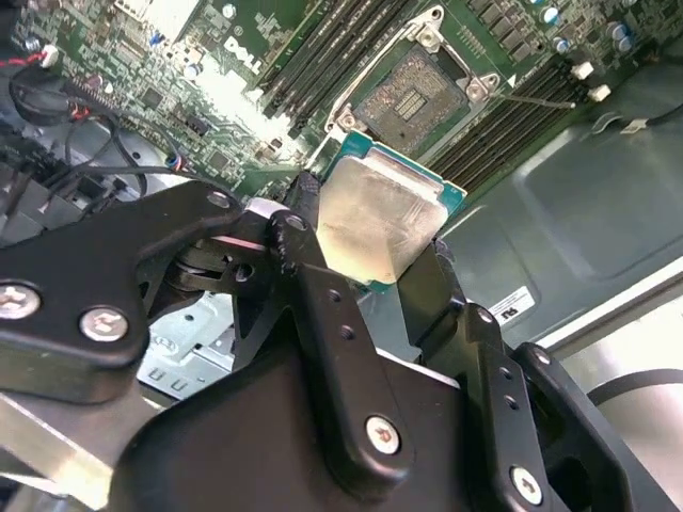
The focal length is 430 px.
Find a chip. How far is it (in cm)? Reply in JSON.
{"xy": [418, 96], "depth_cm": 27.6}
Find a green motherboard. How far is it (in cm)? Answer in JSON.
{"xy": [259, 85], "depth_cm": 27.2}
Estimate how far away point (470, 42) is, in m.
0.259
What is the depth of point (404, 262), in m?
0.153
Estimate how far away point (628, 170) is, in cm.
23.4
